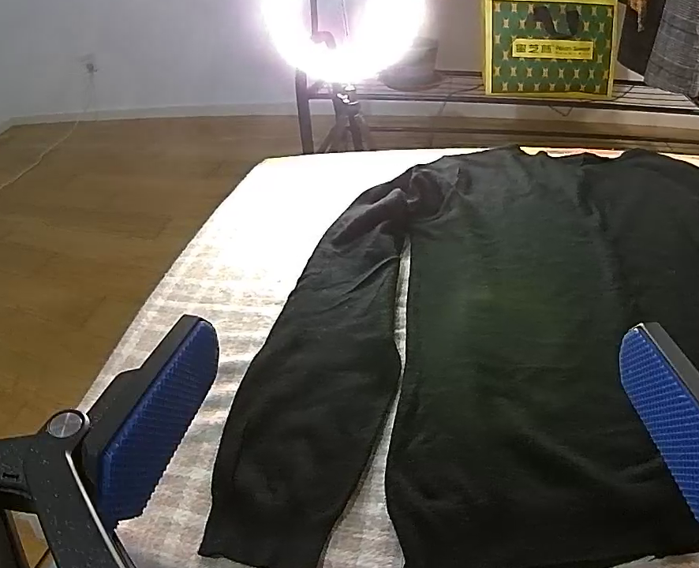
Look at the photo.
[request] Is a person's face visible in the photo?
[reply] No, it is not.
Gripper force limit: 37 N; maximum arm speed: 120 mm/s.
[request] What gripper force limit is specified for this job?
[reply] 37 N
[request] Does the gap between the lens and the black sweater at (540, 358) exceed 50 centimeters? (Y/N)
[reply] N
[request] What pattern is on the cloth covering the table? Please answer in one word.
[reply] Checked
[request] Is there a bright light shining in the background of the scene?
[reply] Yes, there is.
